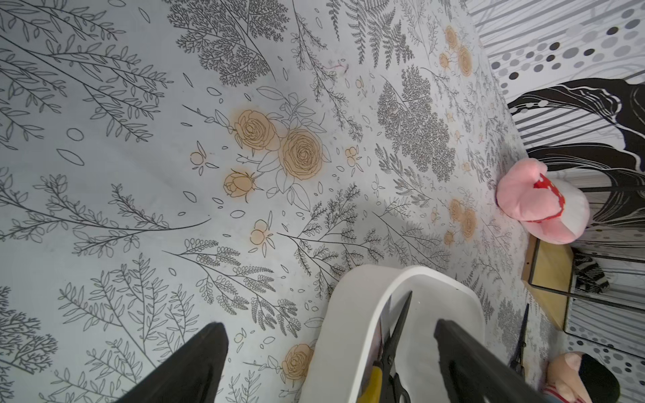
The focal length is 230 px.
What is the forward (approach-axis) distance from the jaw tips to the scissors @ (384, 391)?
Ignoring sideways offset, the scissors @ (384, 391) is ahead of the fingertips along the gripper's pointing direction by 4 centimetres.

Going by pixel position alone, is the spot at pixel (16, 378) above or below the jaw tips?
In the photo, the spot at pixel (16, 378) is below the jaw tips.

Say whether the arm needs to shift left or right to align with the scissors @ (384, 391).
The scissors @ (384, 391) is positioned to the gripper's right.

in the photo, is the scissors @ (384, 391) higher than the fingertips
No.

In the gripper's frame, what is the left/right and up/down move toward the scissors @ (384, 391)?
The sideways and vertical offset from the gripper's axis to the scissors @ (384, 391) is 5 centimetres to the right and 14 centimetres down.

